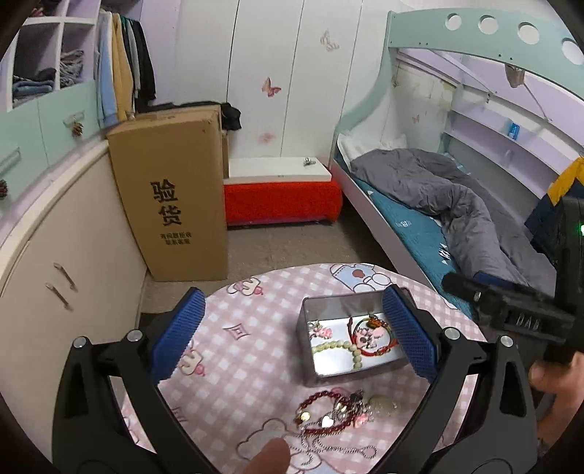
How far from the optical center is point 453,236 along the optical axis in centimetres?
88.5

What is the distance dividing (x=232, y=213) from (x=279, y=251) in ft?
1.209

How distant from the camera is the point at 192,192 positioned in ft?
2.682

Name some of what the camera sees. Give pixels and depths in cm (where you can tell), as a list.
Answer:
- pale green bead bracelet (343, 345)
- grey duvet (438, 204): 101.0 cm
- pink checked cloth (248, 365): 22.8 cm
- red bench (280, 201): 135.6 cm
- tall cardboard box (171, 197): 79.9 cm
- red cord bracelet (368, 333)

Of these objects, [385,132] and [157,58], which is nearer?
[157,58]

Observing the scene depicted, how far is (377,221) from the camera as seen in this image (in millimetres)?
1113

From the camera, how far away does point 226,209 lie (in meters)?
1.292

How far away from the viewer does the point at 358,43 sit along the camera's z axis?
1108 millimetres

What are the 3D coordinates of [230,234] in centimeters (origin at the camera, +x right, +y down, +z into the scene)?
(-41.2, 5.9, 143.4)

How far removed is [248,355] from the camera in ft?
0.780

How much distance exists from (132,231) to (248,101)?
1020 mm

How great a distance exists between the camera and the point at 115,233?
71.0 cm

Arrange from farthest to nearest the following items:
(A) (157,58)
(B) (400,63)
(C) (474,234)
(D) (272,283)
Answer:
(B) (400,63)
(A) (157,58)
(C) (474,234)
(D) (272,283)

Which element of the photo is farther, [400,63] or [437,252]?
[400,63]

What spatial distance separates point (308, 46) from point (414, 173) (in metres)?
1.043

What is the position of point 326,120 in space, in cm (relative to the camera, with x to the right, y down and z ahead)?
(22.7, -73.1, 145.0)

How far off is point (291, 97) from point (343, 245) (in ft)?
3.413

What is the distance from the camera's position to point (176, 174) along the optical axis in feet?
2.449
